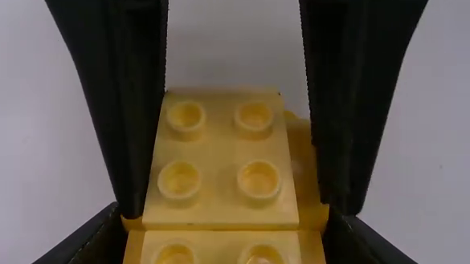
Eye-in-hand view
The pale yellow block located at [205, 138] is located 35 mm from the end effector's fingertips.
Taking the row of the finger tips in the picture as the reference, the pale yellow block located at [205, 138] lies above it.
